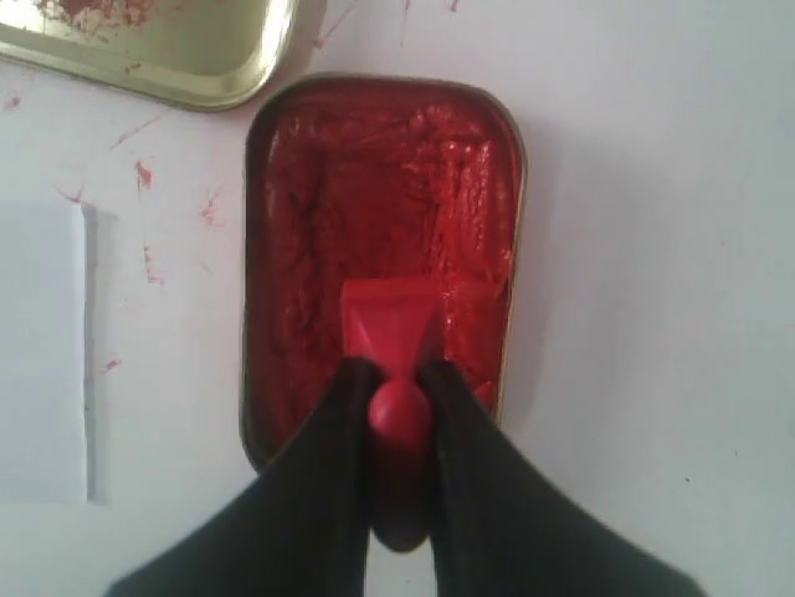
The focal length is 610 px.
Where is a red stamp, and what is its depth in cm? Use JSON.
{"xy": [389, 332], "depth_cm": 11.1}
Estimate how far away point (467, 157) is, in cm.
19.6
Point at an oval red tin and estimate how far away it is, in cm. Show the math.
Pixel: (374, 88)
Endpoints: (245, 269), (513, 275)
Size in pixels = √((513 − 245)² + (275 − 269)²) = 268 px
True size ≈ 8.7 cm
Depth = focal length × true size ÷ size in pixels = 610 × 8.7 ÷ 268 = 19.8 cm
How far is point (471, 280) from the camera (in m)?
0.203
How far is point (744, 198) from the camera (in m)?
0.207
